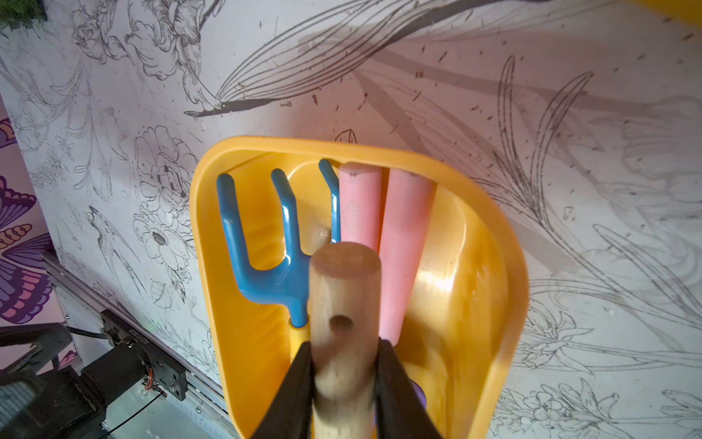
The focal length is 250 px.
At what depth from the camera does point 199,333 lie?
321 mm

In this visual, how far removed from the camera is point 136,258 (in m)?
0.332

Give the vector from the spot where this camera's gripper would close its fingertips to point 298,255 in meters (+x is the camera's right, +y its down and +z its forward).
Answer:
(-0.030, -0.027, 0.059)

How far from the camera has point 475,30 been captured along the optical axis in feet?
0.381

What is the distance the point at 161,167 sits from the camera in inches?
9.79

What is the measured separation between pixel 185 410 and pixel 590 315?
0.548 m

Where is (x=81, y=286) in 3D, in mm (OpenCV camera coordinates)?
(-486, 124, 455)

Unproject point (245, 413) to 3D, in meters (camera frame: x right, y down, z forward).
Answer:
(-0.082, 0.153, 0.204)

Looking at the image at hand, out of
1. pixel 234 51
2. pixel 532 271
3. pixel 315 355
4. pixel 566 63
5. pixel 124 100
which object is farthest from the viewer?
pixel 124 100

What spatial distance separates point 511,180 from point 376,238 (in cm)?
7.7

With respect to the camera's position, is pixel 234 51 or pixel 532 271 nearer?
pixel 532 271

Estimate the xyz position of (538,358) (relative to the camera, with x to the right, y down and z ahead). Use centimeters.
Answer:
(11.8, 8.1, 15.0)

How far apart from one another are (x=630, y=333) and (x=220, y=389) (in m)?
0.423

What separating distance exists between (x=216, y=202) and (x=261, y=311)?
9.8 centimetres

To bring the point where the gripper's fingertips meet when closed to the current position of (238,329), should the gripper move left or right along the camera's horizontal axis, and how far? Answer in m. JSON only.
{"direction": "left", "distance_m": 0.080}

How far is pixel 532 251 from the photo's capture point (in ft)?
0.440

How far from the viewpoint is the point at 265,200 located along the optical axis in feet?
0.593

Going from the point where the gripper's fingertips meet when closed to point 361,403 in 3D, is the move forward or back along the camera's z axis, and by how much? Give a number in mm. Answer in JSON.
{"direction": "back", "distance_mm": 17}

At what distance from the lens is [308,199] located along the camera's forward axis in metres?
0.180

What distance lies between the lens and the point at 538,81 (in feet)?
0.369

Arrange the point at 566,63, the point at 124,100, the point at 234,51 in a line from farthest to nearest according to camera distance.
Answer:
1. the point at 124,100
2. the point at 234,51
3. the point at 566,63

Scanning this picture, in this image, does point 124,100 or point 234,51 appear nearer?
point 234,51

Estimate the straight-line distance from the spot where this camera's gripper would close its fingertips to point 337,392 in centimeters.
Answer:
1.9

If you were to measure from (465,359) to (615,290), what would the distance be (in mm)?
81

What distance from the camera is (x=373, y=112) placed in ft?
0.481

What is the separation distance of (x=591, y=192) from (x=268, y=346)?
0.240 m

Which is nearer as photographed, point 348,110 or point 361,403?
point 361,403
